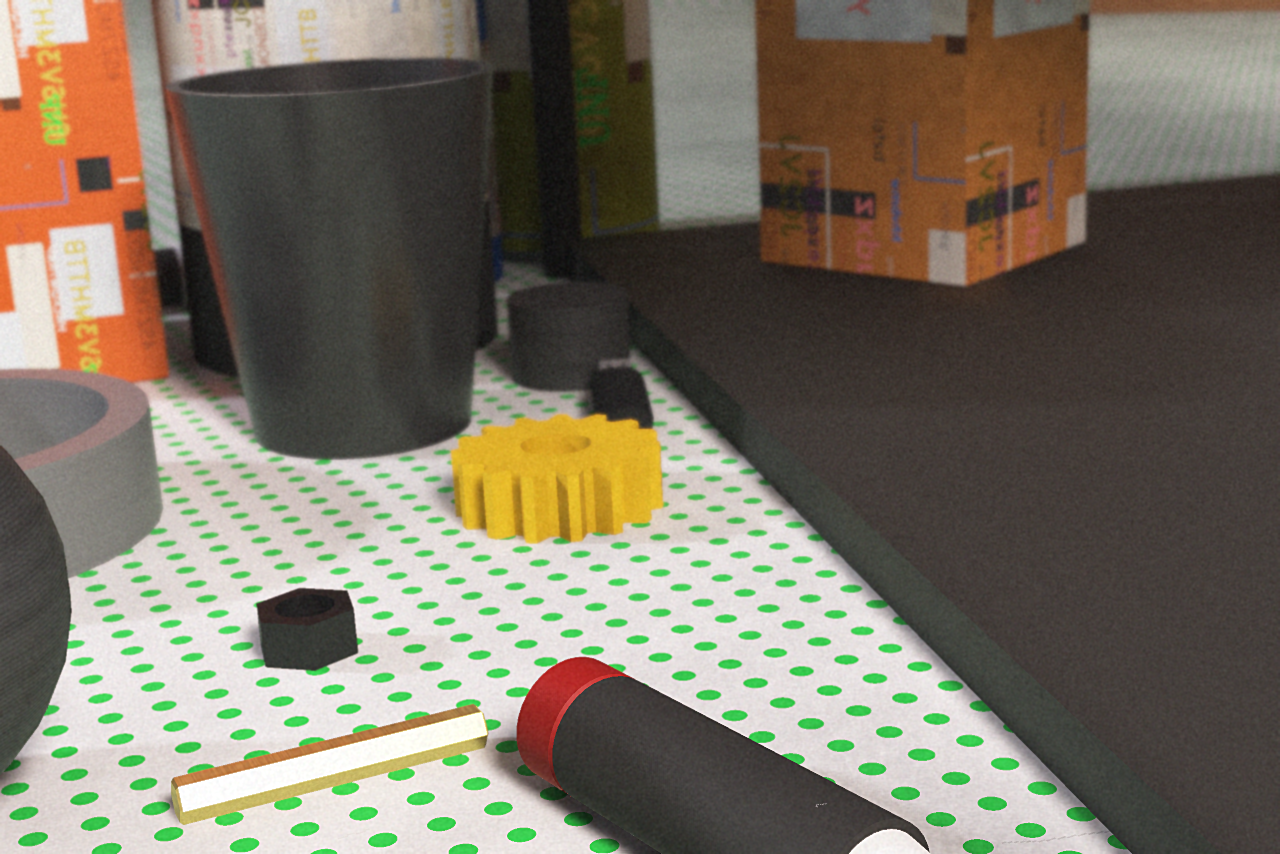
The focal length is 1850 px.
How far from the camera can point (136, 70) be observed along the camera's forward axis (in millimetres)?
1363

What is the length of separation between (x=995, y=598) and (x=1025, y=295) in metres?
0.216

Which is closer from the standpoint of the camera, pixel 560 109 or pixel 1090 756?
pixel 1090 756

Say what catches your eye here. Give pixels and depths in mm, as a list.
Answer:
- gear (557, 478): 368 mm
- plug (621, 393): 434 mm

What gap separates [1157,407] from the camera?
397 mm

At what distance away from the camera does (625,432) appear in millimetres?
391

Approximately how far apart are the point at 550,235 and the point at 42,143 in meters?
0.176

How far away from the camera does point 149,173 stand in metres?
0.870

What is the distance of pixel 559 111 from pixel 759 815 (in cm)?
39.4

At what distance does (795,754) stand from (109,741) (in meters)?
0.108

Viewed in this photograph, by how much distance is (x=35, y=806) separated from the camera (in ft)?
0.896

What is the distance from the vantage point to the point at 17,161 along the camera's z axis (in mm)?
479

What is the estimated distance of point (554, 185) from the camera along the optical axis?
23.47 inches

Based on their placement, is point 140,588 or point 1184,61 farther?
point 1184,61

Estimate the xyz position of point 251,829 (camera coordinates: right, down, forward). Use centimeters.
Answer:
(-5.5, 5.7, 26.3)

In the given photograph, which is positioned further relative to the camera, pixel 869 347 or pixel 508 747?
pixel 869 347

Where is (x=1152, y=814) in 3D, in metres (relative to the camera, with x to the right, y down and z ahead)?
(0.066, 0.050, 0.239)

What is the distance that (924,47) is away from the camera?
0.502 meters
